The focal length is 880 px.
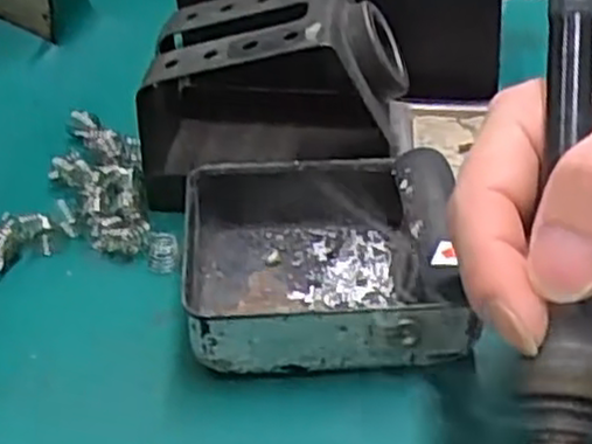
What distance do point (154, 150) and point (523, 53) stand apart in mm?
231

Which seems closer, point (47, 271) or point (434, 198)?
point (434, 198)

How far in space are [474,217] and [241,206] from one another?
0.131 m

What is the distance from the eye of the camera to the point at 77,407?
267 millimetres

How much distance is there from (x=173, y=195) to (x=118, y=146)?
0.044 metres

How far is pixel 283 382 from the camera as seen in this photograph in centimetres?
27.1

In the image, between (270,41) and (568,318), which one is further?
(270,41)

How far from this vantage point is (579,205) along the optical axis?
0.188 m

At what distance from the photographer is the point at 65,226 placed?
0.326 metres

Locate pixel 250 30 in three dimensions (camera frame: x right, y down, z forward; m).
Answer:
(-0.017, -0.070, 0.323)

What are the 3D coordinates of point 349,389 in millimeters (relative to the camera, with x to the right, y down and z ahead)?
(16, 51, 268)

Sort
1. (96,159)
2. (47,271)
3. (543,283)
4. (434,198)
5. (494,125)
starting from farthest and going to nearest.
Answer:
(96,159), (47,271), (434,198), (494,125), (543,283)

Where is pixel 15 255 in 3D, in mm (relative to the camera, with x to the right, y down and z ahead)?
(-101, 12, 319)

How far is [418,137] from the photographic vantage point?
1.217ft

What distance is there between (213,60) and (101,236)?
0.076 meters

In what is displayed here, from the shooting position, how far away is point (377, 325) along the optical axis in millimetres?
261

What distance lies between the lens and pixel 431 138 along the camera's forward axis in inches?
14.43

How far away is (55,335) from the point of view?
0.952 feet

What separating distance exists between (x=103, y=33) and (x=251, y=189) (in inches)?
7.27

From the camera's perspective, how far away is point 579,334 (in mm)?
194

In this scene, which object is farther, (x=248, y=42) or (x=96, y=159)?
(x=96, y=159)

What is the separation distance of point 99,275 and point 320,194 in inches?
3.29

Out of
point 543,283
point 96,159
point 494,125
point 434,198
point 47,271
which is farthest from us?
point 96,159
